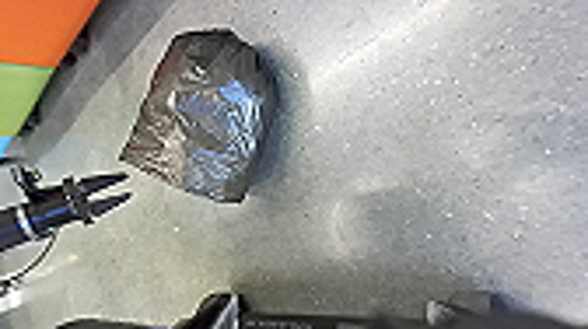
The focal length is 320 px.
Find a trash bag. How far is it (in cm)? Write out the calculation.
Pixel: (208, 106)
Opposite edges: (179, 184), (237, 41)
Size in pixels = √((237 - 179)² + (184 - 41)²) = 154 px
Physical size ≈ 29.1 cm
Distance from the camera = focal length · physical size / size in pixels = 320 · 29.1 / 154 = 60.5 cm
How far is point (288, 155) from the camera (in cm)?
70.8
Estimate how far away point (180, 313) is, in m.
1.014
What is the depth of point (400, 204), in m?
0.577
